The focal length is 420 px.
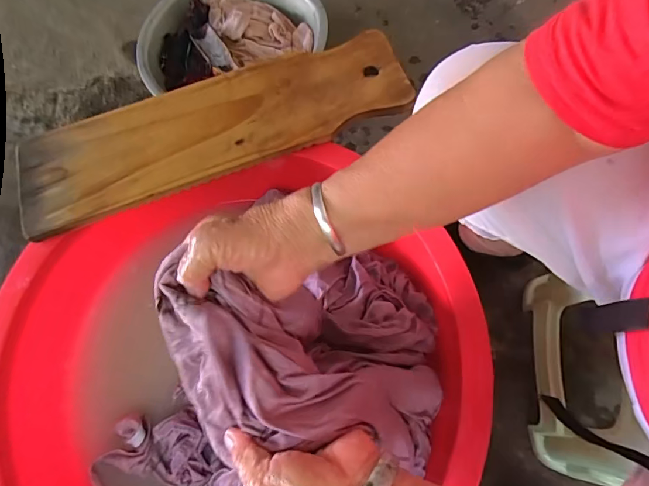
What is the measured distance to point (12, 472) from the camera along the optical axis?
55.3 centimetres

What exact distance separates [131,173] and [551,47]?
0.569 meters

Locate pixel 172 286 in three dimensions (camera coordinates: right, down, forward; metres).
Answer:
(-0.112, 0.032, 0.312)

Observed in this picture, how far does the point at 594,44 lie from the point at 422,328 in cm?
42.2

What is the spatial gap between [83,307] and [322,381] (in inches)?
21.55

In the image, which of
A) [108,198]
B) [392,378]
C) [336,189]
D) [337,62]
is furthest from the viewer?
[337,62]

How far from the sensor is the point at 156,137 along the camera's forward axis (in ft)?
2.115

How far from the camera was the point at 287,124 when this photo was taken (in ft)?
2.086

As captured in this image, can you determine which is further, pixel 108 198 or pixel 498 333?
pixel 498 333

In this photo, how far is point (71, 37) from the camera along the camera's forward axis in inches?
36.77

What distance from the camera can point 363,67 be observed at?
0.669 meters

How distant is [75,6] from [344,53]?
0.691 meters

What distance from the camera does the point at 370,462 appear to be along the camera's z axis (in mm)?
277

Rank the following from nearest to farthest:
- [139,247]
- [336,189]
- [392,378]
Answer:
[336,189] < [392,378] < [139,247]

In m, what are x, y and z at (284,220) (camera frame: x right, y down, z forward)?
(-0.029, -0.016, 0.303)

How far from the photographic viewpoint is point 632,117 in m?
0.228

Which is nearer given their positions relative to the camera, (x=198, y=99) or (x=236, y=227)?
(x=236, y=227)

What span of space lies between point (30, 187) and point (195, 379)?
47.5 cm

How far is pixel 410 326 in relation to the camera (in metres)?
0.565

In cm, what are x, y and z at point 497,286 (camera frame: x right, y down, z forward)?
(30.5, 7.6, 74.6)

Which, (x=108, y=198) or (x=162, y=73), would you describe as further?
(x=162, y=73)

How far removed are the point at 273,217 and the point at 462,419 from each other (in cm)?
43.7

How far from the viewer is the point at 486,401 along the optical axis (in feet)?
1.849
